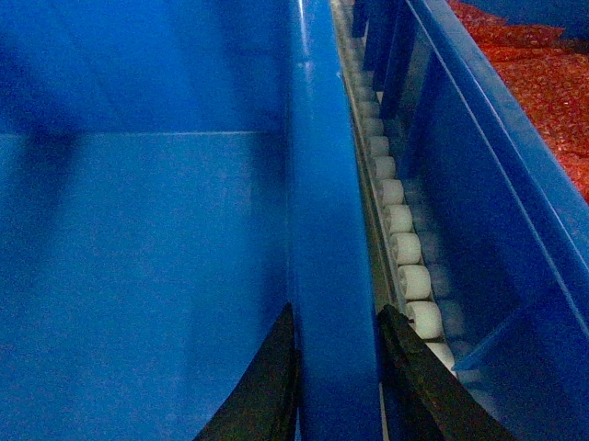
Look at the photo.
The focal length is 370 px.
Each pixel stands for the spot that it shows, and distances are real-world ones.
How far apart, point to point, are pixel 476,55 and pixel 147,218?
About 23.6 centimeters

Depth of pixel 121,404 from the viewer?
About 21.2 centimeters

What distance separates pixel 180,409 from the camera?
About 21.0 centimeters

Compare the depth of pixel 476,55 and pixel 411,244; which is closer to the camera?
Pixel 476,55

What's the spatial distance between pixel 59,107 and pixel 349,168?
About 28.2 centimeters

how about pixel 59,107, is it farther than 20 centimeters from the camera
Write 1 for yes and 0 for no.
1

